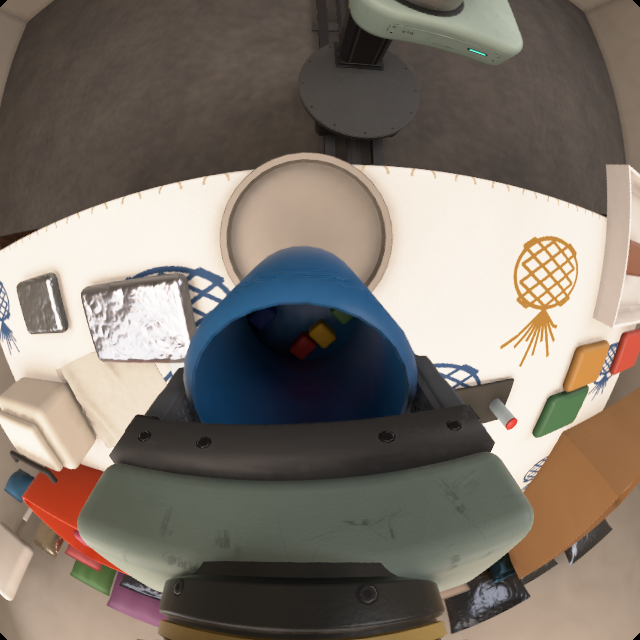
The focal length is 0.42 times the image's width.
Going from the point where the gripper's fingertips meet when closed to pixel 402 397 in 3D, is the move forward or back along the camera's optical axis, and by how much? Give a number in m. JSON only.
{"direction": "back", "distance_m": 0.041}

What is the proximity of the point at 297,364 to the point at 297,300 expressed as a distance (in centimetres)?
15.2

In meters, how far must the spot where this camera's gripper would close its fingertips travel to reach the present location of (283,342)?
0.08

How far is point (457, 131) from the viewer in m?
0.90

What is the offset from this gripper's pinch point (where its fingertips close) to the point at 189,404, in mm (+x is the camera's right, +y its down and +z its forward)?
(-49, 18, -52)

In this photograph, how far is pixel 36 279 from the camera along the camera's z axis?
304 millimetres

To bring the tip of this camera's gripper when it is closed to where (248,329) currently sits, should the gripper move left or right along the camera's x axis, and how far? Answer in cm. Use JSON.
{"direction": "left", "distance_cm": 5.0}

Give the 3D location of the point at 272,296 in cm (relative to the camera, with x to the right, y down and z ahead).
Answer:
(-1.6, -0.8, 9.0)

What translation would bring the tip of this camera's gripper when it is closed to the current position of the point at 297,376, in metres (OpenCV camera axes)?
(-0.008, 0.025, 0.054)

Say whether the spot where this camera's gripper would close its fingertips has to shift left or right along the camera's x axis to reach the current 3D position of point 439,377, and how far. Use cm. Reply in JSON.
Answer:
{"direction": "right", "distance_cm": 6.5}

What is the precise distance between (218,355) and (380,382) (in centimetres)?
9.6

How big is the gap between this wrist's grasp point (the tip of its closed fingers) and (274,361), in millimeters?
71

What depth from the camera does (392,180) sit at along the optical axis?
0.32 m

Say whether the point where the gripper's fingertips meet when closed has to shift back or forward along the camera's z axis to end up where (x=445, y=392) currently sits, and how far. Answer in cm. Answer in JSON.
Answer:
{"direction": "back", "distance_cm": 6.1}

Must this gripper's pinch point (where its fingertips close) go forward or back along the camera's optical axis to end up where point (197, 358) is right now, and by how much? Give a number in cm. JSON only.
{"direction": "back", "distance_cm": 6.7}

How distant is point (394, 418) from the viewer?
0.07 meters

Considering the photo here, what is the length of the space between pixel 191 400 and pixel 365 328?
0.453ft

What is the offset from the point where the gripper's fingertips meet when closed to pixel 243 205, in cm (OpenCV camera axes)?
(-9.0, -17.1, 16.0)

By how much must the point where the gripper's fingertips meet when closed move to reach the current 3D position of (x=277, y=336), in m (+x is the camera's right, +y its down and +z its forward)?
(-0.026, -0.006, 0.071)

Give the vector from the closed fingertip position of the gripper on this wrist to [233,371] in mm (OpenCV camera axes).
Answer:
(-45, 13, 5)
